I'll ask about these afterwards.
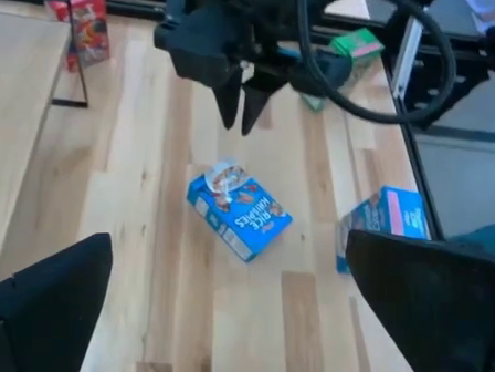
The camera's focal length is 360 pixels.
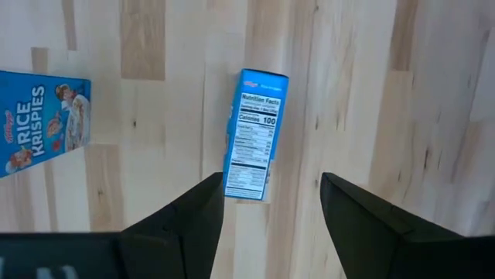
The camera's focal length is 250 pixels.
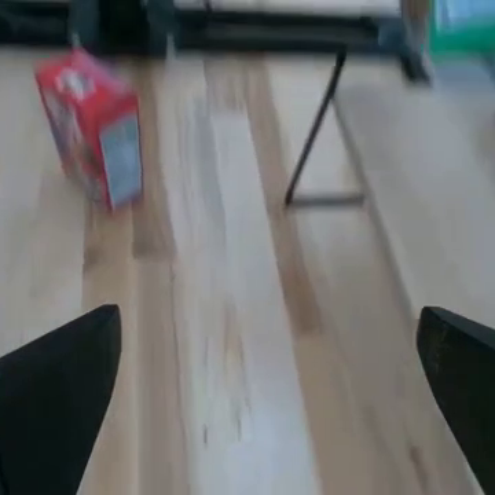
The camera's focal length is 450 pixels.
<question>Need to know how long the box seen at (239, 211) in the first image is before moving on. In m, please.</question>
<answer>0.122</answer>
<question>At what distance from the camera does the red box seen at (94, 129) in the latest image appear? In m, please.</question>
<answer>0.330</answer>
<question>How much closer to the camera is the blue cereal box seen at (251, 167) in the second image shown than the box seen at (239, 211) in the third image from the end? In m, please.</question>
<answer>0.209</answer>
